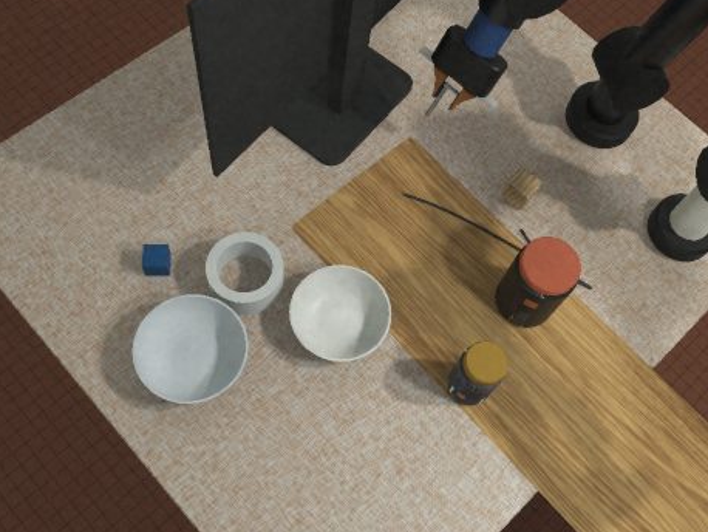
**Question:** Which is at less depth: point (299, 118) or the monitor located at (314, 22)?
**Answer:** the monitor located at (314, 22)

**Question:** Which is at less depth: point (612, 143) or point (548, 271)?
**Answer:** point (548, 271)

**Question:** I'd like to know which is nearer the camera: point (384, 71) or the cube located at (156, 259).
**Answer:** the cube located at (156, 259)

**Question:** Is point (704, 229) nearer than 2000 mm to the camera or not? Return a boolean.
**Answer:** true

